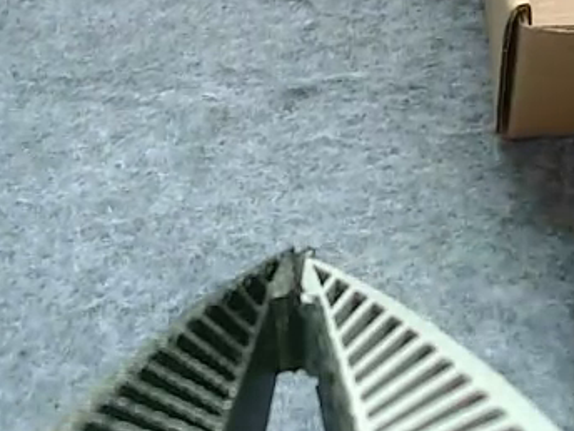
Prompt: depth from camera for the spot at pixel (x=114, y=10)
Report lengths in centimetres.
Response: ~24.2 centimetres

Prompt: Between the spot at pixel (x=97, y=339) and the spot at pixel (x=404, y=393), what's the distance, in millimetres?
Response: ~116 millimetres

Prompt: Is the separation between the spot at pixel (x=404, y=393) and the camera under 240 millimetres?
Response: Yes

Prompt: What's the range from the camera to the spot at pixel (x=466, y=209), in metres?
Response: ~0.187 metres

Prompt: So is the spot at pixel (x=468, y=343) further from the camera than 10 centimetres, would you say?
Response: Yes

